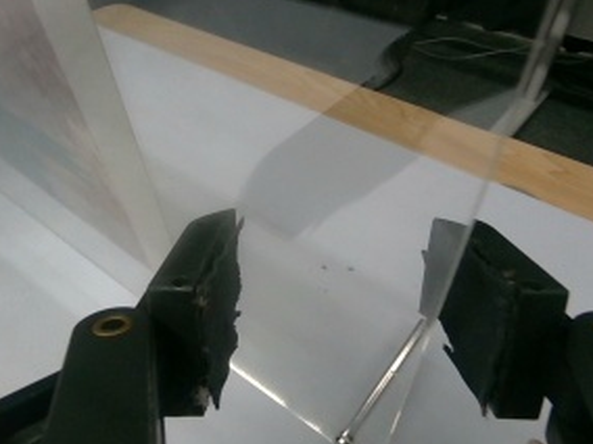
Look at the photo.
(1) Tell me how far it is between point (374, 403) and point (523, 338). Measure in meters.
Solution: Roughly 0.145 meters
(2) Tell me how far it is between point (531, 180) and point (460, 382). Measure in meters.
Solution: Roughly 0.197 meters
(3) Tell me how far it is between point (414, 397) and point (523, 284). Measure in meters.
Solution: Roughly 0.151 meters
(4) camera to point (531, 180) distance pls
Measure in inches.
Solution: Roughly 13.5 inches
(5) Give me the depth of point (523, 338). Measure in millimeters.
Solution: Roughly 73 millimeters
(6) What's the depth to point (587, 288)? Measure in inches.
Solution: Roughly 9.8 inches
